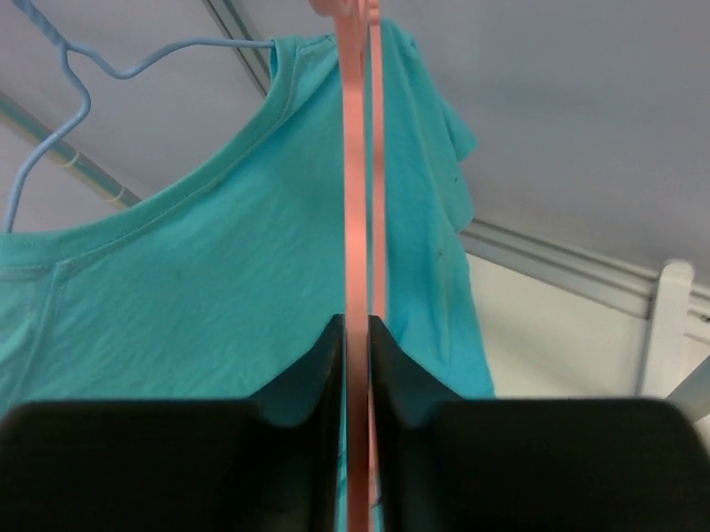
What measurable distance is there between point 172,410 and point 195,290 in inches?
9.07

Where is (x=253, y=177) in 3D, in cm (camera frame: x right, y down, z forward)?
(-6.2, -5.4, 25.2)

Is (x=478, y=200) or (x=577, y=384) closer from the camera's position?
(x=577, y=384)

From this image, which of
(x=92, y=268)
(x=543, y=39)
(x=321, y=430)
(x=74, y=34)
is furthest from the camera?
(x=74, y=34)

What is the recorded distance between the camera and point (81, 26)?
447mm

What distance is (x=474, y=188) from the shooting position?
58.3 centimetres

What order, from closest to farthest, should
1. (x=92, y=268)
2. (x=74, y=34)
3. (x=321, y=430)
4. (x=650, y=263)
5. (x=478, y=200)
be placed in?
(x=321, y=430) < (x=92, y=268) < (x=74, y=34) < (x=650, y=263) < (x=478, y=200)

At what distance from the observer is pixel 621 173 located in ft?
1.40

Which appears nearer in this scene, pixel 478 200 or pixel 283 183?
pixel 283 183

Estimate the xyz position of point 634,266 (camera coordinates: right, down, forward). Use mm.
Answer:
(337, -5, 528)

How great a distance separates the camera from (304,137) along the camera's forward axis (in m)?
0.25

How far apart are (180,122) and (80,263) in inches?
16.37

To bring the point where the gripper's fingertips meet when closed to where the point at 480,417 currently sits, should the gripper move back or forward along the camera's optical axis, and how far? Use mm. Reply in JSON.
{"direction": "back", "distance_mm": 115}

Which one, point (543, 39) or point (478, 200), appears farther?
point (478, 200)

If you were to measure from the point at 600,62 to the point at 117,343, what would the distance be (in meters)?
0.40

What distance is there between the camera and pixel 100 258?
0.763 feet

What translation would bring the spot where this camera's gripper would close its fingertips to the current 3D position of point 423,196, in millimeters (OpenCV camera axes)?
(44, -68, 138)

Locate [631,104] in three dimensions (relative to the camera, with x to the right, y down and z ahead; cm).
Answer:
(22.8, -13.9, 35.9)

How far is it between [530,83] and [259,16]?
338 mm

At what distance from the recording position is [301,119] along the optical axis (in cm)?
24.8

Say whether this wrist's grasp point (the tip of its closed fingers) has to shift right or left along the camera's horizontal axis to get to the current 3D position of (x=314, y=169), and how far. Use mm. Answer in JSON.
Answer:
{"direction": "left", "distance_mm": 25}

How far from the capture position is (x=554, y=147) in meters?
0.45

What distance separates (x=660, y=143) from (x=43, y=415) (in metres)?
0.46

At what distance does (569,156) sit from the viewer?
0.45 metres

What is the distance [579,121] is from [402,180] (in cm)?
23.0

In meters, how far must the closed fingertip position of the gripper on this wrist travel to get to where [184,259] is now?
0.14

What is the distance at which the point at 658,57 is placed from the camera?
12.43 inches
